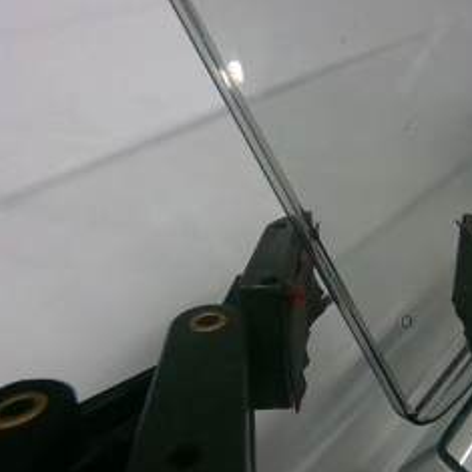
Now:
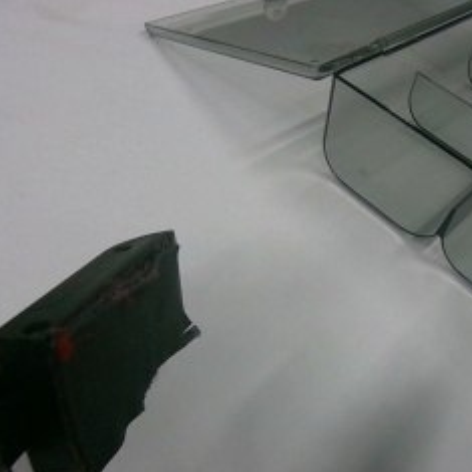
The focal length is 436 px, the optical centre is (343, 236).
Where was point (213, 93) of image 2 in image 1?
hidden
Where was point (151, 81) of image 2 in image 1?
[137, 317]
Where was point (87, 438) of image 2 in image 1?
on the gripper
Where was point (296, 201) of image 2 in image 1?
out of view
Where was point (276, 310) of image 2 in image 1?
out of view
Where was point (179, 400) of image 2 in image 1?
out of view
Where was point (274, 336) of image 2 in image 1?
out of view
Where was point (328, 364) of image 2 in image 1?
out of view
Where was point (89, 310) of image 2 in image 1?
on the gripper
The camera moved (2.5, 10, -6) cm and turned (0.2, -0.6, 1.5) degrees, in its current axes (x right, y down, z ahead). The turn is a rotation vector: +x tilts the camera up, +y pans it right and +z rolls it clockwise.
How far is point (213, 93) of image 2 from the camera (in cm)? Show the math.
In image 1: hidden, so can't triangulate
Depth ≈ 20.4 cm
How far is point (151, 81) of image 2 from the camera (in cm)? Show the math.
In image 1: (137, 317)
Lens distortion: small
Corrected for the turn = (137, 317) rotated by (-0.2, 0.6, -1.5) degrees = (145, 323)
Shift in y = 323 − 81 = 242 px
Pixels from centre = 323 − 236 = 87 px
Depth = (focal length × move down − pixels from centre × move ahead) / shift = (436 × 10 − 87 × (-6)) / 242 = (4360 − (-522)) / 242 = 4882 / 242 = 20.2 cm
